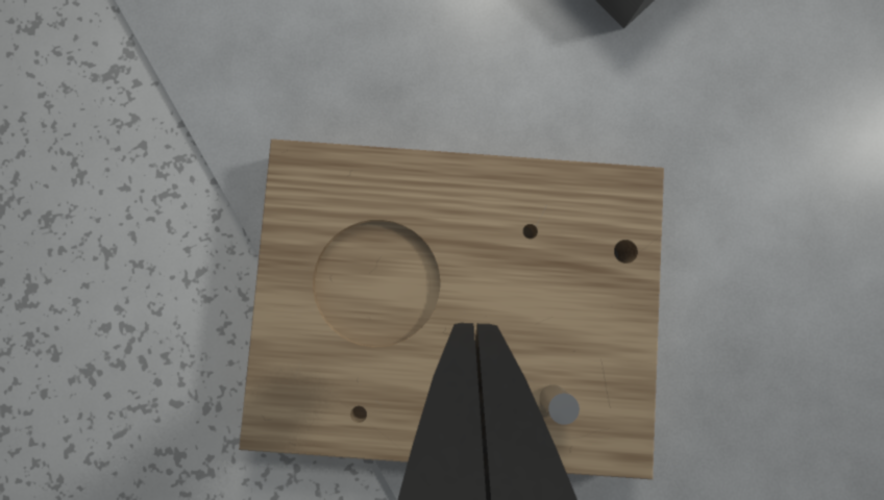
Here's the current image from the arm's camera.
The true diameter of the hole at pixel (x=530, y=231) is 0.5 centimetres.
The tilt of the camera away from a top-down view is 5 deg.
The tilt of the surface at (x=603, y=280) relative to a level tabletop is 0 deg.
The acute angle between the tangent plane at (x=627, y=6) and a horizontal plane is 90 deg.
